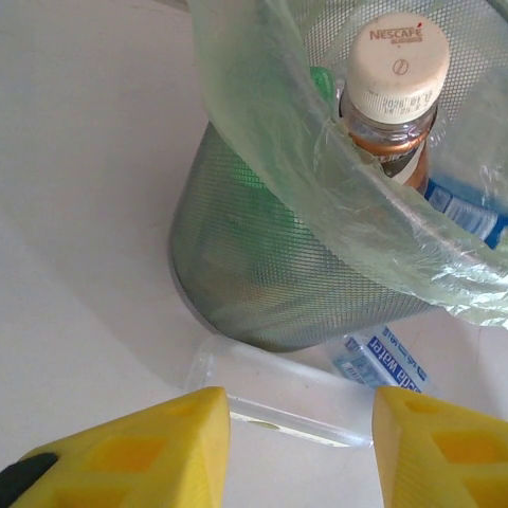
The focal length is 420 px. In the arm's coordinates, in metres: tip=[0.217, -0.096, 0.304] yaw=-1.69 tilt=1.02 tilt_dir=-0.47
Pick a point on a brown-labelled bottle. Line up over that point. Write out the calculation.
Brown-labelled bottle: pixel (394, 84)
Where the gripper would land: (119, 451)
Error right in the image: about 0.022 m
Error up in the image: about 0.093 m
Image right, in the arm's axes = (cos(yaw), sin(yaw)) = (cos(-1.69), sin(-1.69)) = (-0.119, -0.993)
Image up, in the arm's axes = (-sin(yaw), cos(yaw)) = (0.993, -0.119)
Move = error right * image right + error up * image up = 0.022 * (-0.119, -0.993) + 0.093 * (0.993, -0.119) = (0.090, -0.033) m
Goal = tip + move = (0.217, -0.096) + (0.090, -0.033) = (0.307, -0.129) m
Distance to move = sqrt(0.090^2 + (-0.033)^2) = 0.096 m
Lined up to begin with (within 0.02 m)? 0.096 >= 0.02, so no
